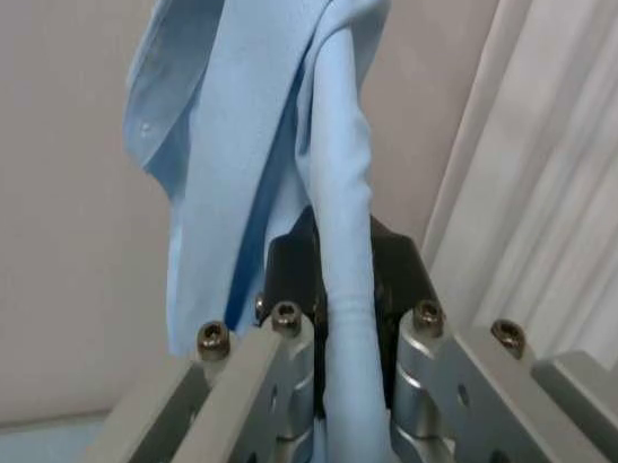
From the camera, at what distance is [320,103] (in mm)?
126

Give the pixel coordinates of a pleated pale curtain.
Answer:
(573, 166)

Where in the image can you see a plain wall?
(32, 189)

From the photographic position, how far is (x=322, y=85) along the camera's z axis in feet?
0.416

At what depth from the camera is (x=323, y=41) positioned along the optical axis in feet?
0.430

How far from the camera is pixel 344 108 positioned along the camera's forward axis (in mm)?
124

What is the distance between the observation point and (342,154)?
0.121 meters

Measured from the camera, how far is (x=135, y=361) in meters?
0.597
